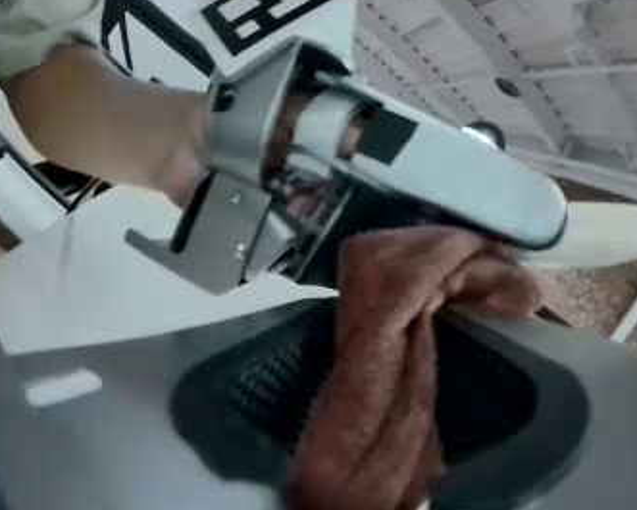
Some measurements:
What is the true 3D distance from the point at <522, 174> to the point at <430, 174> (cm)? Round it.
3 centimetres
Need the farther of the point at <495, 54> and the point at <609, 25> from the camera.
the point at <495, 54>
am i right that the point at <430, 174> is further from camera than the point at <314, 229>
no
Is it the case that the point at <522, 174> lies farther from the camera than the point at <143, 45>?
no
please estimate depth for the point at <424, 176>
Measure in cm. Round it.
8 centimetres
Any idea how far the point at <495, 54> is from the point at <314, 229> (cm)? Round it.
322 centimetres
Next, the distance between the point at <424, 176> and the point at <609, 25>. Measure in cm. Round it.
256 centimetres
